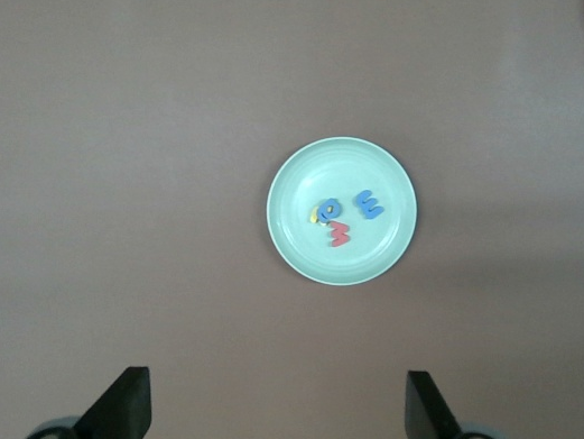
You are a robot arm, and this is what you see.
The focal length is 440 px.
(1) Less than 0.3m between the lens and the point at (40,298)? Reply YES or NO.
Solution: NO
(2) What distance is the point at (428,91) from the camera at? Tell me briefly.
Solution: About 0.581m from the camera.
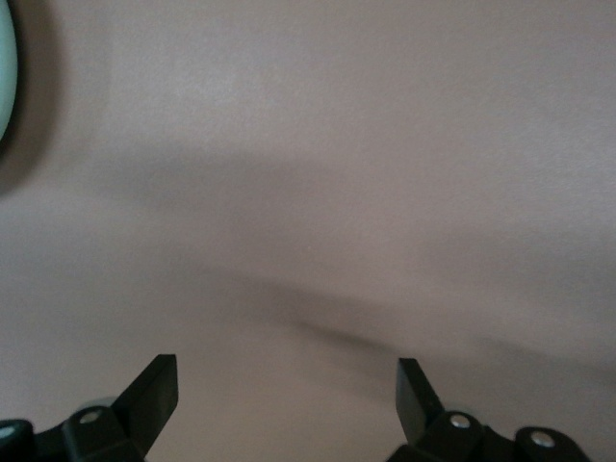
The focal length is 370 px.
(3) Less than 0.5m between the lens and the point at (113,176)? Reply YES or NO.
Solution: YES
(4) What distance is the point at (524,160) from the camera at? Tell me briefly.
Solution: About 0.184m from the camera.
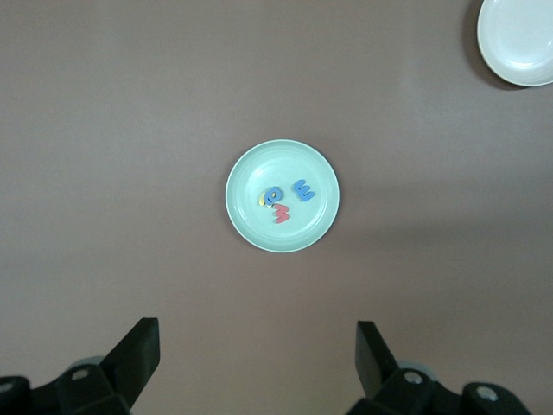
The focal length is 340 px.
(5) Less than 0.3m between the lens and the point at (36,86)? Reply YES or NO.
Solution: NO
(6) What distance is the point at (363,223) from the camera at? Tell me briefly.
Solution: About 0.622m from the camera.
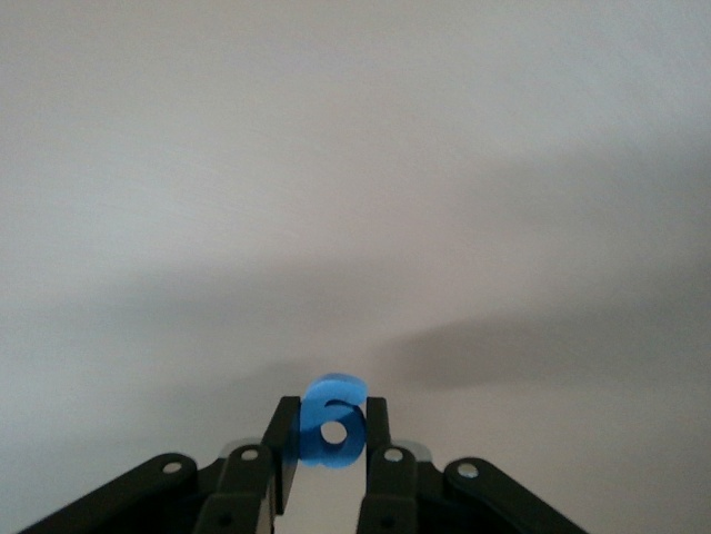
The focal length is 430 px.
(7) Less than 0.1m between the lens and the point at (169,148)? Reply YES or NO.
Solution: NO
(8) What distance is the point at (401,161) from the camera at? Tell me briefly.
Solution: About 0.195m from the camera.
